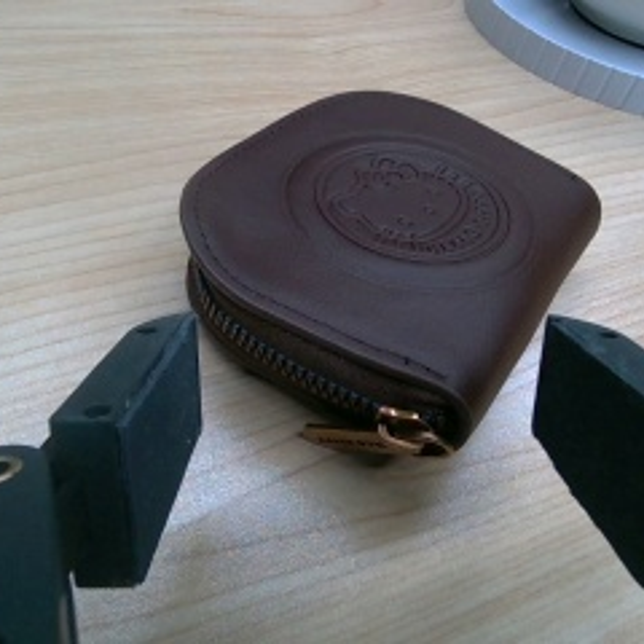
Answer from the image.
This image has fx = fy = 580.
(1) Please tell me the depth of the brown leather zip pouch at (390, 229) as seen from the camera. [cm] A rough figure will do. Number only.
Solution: 13
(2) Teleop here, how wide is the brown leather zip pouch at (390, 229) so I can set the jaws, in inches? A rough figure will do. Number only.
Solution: 3
